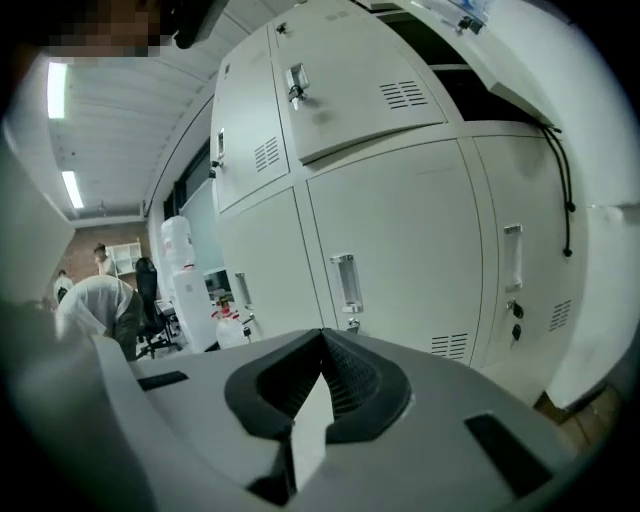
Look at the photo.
What depth would a depth sensor at the camera report for the surface at (421, 279)? No need to be exact. -> 21 cm
What's the camera depth reading for the locker bank at (391, 250)? No need to be exact. -> 22 cm
From where the camera stands, is the surface at (449, 161) or the surface at (205, 162) closer? -> the surface at (449, 161)
